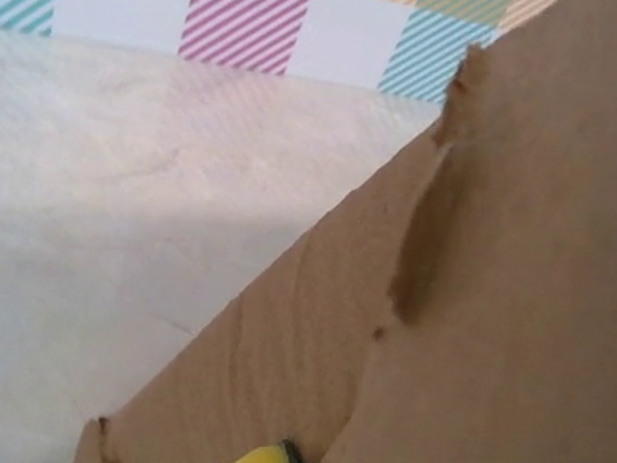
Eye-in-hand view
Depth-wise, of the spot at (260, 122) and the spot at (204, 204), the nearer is the spot at (204, 204).
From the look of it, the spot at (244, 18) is 467 millimeters from the camera.
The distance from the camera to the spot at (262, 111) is 455 millimeters.
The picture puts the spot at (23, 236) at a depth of 290 millimeters.
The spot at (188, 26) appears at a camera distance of 457 millimeters.
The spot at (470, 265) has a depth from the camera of 65 millimeters.
